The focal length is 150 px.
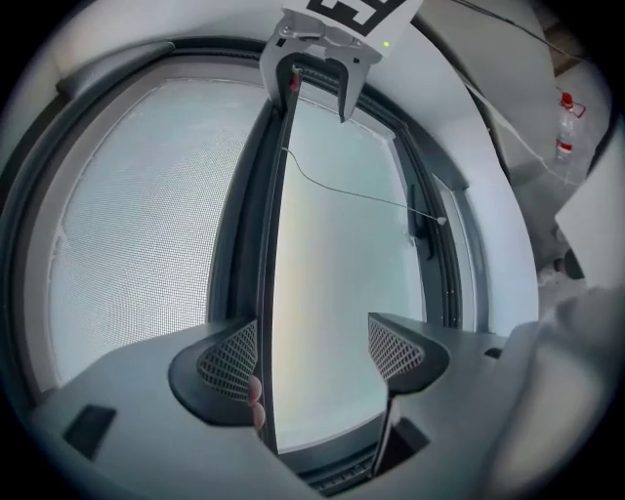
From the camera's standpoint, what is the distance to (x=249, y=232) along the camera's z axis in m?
0.097

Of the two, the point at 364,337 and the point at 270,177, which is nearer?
the point at 270,177

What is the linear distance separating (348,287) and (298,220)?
12.7 centimetres

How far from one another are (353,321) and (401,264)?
17.1 centimetres

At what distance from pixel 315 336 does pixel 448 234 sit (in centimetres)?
35.1

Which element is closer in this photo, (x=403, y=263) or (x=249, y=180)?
(x=249, y=180)

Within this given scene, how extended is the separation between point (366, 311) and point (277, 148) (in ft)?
0.822

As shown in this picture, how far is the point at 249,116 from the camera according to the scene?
22.5 cm

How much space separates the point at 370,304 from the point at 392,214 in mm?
214

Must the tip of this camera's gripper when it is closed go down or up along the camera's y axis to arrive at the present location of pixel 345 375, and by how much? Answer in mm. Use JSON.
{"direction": "down", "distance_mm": 141}

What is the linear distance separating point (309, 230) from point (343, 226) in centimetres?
6.5

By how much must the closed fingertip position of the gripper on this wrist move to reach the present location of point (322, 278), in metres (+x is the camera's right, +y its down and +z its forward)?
(0.005, -0.010, 0.096)

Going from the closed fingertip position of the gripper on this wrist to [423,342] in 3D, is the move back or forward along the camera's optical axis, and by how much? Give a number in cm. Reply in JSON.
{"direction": "back", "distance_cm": 6.5}

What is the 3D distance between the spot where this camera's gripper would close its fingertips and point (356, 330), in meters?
0.137

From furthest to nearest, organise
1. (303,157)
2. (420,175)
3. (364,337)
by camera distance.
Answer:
(420,175)
(303,157)
(364,337)

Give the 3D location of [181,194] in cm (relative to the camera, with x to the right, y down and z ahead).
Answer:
(-17.7, -7.2, 15.2)

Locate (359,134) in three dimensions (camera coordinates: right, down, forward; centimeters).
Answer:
(13.9, -34.3, 36.7)

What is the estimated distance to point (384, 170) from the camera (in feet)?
1.179

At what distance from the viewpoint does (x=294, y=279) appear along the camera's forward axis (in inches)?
7.47

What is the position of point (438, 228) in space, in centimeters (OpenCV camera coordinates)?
(29.4, -4.8, 28.3)

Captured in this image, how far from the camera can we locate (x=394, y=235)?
0.299 metres

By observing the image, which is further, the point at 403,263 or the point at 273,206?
the point at 403,263

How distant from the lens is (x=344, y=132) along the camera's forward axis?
1.099 ft

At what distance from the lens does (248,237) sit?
97 millimetres

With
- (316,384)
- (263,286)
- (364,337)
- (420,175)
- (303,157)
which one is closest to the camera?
(263,286)

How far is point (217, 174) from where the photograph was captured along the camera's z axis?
0.178 metres

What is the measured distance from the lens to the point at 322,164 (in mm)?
265
